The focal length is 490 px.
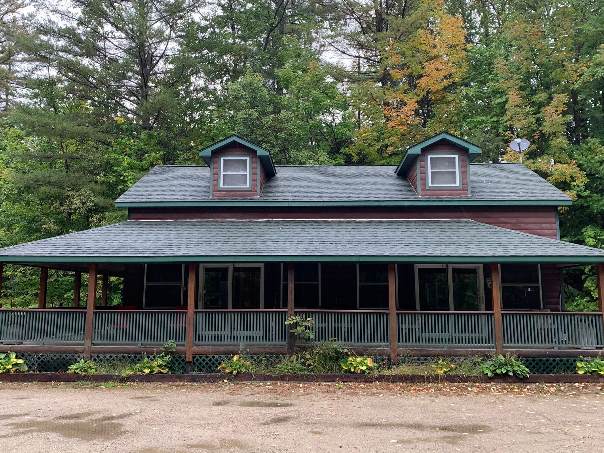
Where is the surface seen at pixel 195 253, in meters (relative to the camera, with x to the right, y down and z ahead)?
(-2.45, 0.62, 11.20)

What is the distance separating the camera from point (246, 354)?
37.1 feet

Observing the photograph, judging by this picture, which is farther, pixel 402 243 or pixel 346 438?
pixel 402 243

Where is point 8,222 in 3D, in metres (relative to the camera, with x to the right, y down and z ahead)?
(-13.06, -0.20, 21.48)

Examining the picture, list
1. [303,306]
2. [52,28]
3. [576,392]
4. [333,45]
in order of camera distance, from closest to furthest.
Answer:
1. [576,392]
2. [303,306]
3. [52,28]
4. [333,45]

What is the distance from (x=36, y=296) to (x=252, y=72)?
15497mm

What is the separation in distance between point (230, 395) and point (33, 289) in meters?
14.6

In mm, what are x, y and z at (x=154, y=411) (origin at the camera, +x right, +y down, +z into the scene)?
(-2495, 3136, 8340)

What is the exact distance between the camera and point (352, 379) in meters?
10.8

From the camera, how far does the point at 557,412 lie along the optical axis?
852 centimetres

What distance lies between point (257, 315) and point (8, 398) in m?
5.24

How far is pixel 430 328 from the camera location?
1153 centimetres

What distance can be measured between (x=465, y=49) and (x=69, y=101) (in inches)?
808

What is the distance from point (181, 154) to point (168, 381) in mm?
15227

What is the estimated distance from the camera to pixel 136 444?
651 cm

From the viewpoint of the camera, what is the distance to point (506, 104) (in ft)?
72.5

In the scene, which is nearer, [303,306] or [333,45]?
[303,306]

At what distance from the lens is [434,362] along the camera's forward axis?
11.2 metres

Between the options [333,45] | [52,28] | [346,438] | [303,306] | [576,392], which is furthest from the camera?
[333,45]

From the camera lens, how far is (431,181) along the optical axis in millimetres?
14638

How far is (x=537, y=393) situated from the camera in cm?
1013

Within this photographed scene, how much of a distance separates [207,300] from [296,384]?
4.27 metres

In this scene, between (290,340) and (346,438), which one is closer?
(346,438)
